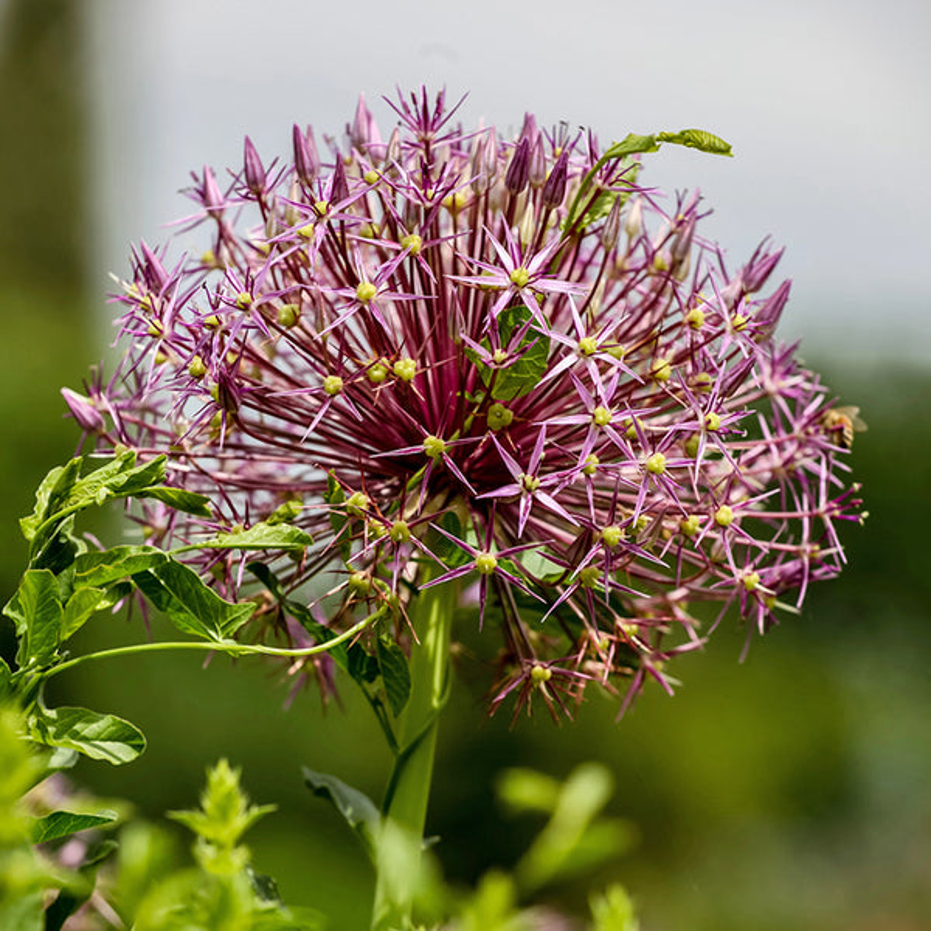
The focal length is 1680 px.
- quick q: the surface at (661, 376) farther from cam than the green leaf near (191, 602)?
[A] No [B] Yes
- [B]
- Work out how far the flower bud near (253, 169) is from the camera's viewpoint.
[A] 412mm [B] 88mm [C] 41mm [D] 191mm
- [A]
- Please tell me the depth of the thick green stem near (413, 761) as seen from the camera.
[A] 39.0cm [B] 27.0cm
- [A]
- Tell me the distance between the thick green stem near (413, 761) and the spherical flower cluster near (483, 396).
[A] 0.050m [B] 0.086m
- [B]
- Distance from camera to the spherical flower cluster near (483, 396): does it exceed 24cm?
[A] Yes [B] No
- [A]
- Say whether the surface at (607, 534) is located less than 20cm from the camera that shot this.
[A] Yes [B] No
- [B]
